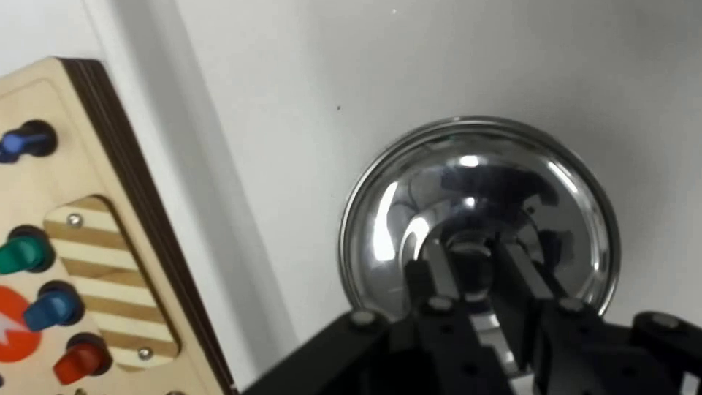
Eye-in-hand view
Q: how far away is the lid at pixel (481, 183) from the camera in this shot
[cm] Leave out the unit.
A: 18.4
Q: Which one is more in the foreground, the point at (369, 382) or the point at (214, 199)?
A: point at (369, 382)
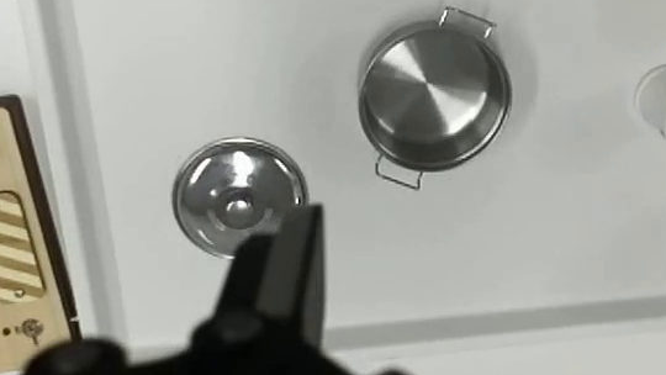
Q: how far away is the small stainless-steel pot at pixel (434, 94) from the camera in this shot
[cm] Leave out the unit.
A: 60.8
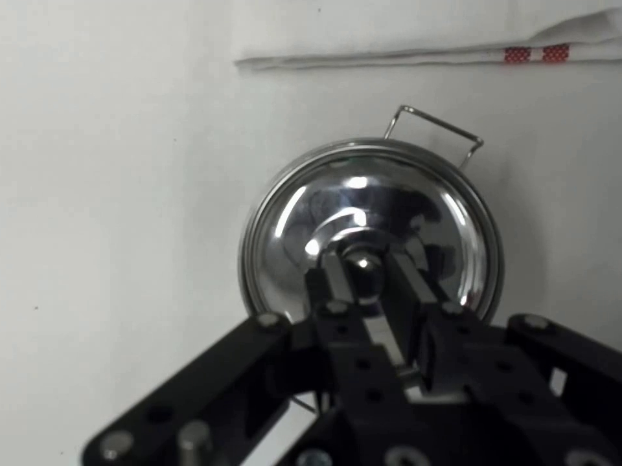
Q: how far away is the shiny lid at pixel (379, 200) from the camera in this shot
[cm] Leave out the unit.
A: 18.4
